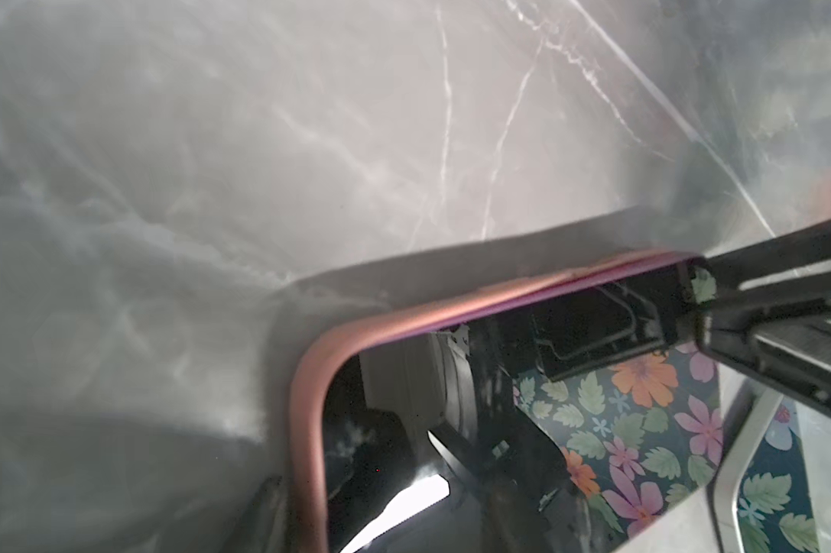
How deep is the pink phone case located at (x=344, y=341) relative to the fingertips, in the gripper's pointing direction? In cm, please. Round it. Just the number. 2
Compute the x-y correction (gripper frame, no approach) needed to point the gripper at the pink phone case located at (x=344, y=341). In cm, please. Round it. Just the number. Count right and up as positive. [-1, 2]
